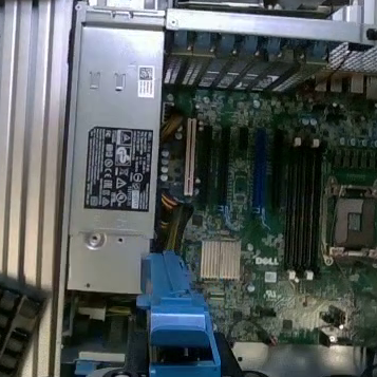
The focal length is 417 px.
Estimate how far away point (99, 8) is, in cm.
32.7
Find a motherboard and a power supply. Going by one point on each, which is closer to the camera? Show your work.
Motherboard: at (304, 211), depth ≈ 48.0 cm
Power supply: at (114, 169), depth ≈ 32.7 cm
Comparison: 32.7 < 48.0
Answer: power supply
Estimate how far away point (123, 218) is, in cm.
32.7
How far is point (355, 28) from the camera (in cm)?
33.3
